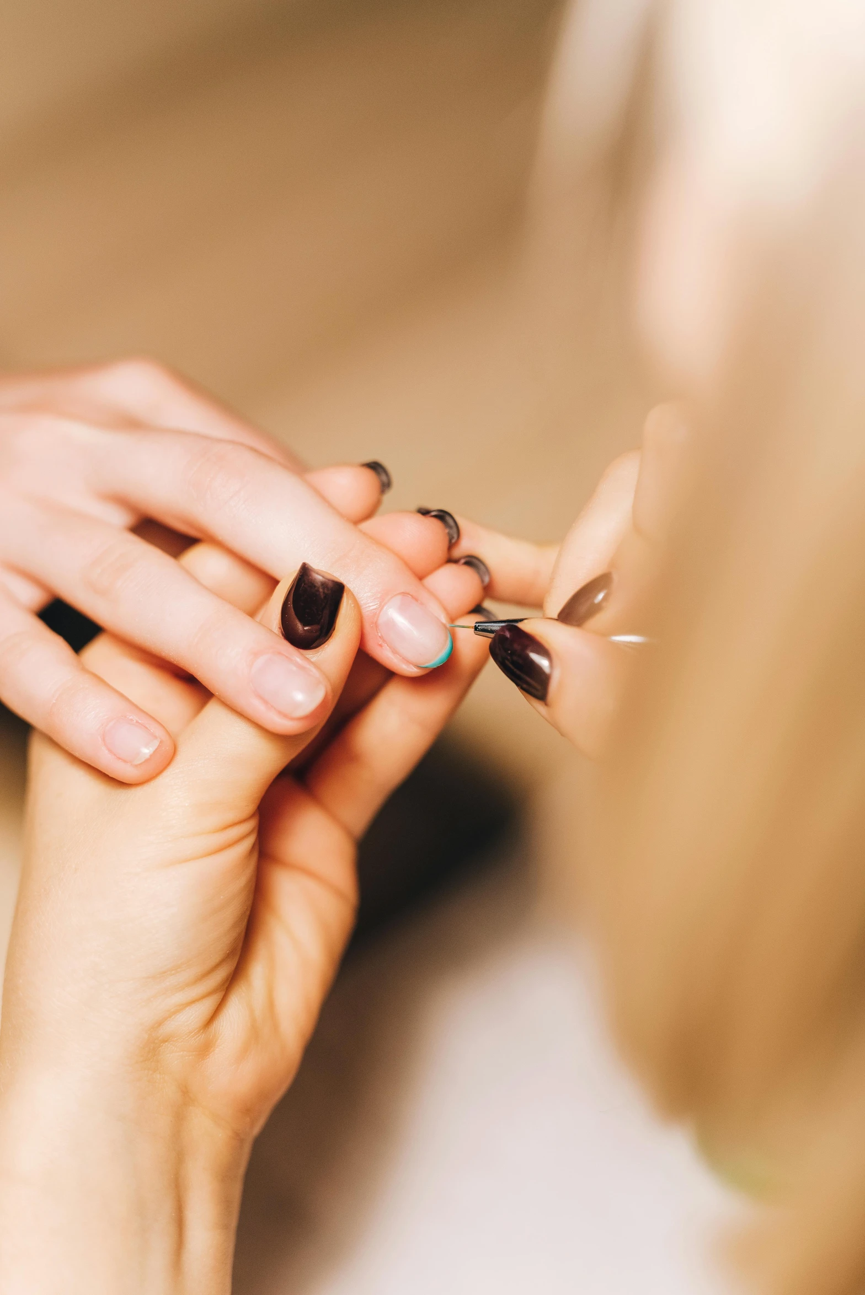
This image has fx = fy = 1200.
- What is the distance between the camera and the nail art brush at (497, 624)?
Options: 141 millimetres | 234 millimetres
- 234 millimetres
